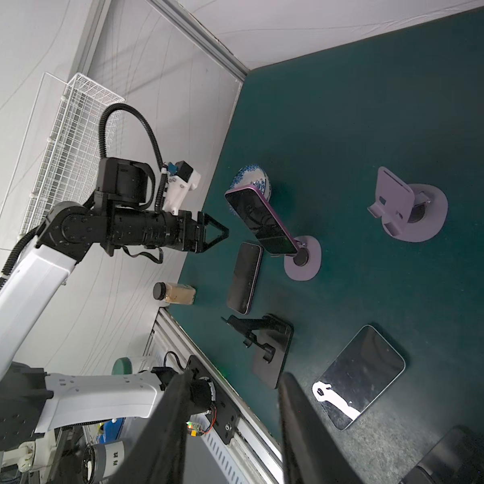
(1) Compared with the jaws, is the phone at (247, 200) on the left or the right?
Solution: right
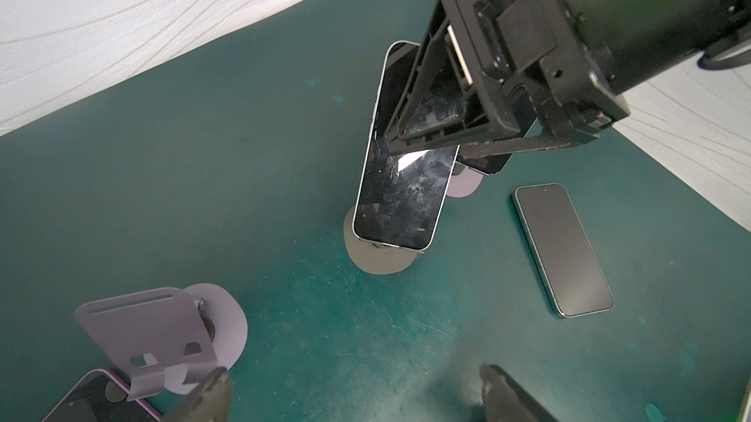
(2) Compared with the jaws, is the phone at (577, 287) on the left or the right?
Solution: right
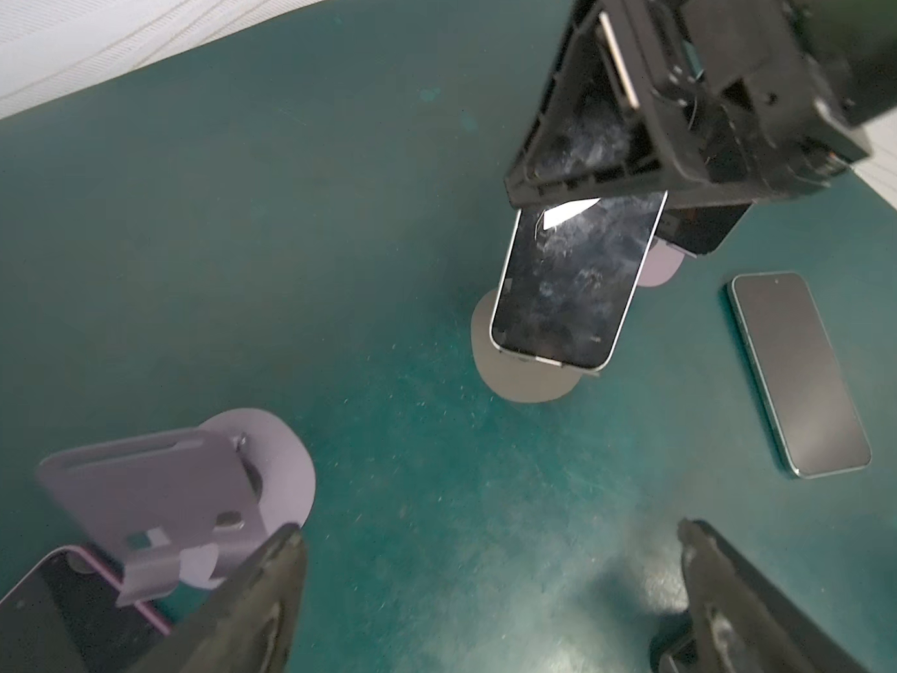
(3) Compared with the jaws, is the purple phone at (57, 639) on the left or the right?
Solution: left
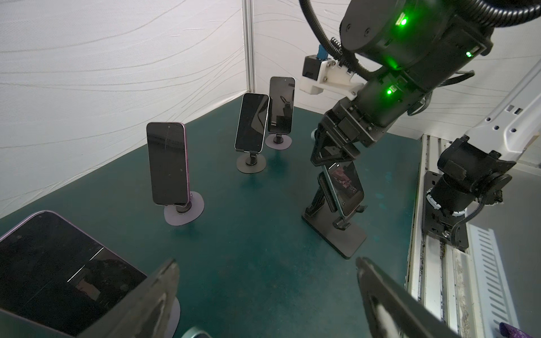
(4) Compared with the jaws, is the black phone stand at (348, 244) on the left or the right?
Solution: right
